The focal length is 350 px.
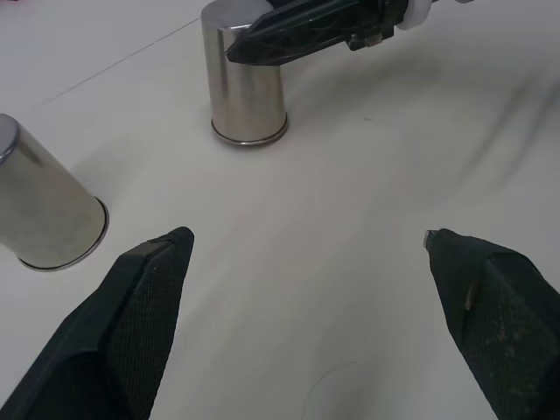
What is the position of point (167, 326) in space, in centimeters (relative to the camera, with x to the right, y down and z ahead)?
(-2.7, 2.8, 8.2)

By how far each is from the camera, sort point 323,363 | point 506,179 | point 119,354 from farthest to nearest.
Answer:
point 506,179 > point 323,363 > point 119,354

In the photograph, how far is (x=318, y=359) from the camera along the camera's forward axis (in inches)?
6.74

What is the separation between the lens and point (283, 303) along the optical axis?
7.39 inches

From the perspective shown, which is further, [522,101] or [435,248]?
[522,101]

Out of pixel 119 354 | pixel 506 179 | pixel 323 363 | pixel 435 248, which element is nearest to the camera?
pixel 119 354

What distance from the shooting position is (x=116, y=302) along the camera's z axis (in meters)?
0.062

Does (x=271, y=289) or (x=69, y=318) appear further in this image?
(x=271, y=289)

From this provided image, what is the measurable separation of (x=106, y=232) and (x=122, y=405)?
7.07 inches

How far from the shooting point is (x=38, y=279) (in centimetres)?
19.9

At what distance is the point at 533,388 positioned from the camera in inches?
2.37

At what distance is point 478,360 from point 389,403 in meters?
0.095

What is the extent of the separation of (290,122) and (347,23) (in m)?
0.094

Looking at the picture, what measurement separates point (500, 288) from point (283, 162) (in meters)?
0.191

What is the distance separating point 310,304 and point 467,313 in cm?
11.4

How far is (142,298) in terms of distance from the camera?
0.222 feet

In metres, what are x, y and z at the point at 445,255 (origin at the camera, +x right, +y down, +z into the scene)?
(0.043, 0.011, 0.089)

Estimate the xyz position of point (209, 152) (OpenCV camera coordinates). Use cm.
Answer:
(-5.2, -4.3, 25.4)

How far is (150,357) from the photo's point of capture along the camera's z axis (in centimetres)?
7.1

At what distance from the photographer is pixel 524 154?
0.255m

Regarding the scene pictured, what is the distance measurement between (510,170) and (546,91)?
0.346 feet

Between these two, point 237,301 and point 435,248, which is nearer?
point 435,248

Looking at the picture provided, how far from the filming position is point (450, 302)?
0.087m
